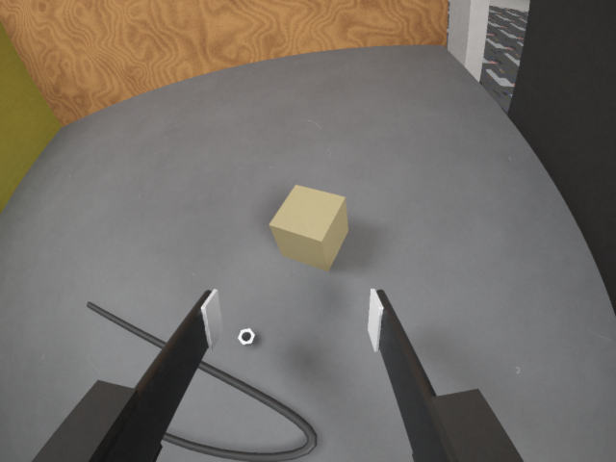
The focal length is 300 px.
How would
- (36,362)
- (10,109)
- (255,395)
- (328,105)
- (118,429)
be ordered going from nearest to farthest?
(118,429)
(255,395)
(36,362)
(328,105)
(10,109)

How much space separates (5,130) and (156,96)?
358 millimetres

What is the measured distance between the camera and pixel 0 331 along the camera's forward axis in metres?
0.214

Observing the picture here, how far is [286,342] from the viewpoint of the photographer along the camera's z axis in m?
0.181

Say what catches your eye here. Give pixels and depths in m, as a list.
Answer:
- nut [243, 334]: 0.185 m
- block [311, 226]: 0.185 m

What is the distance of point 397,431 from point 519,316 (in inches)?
4.22

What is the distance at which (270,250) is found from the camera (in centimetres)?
22.4

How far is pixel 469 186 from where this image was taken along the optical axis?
0.757 ft

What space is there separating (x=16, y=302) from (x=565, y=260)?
54.8 centimetres

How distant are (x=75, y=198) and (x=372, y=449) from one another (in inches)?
16.84

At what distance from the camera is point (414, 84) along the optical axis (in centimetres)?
34.2

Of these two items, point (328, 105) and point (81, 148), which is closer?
point (328, 105)

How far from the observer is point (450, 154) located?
0.256m

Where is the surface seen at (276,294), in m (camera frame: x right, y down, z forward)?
(-0.021, 0.043, 0.202)

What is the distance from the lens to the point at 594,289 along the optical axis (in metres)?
0.154

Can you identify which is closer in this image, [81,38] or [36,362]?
[36,362]

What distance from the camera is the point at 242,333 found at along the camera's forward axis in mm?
183

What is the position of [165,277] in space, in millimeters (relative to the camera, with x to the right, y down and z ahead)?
(-115, 38, 225)
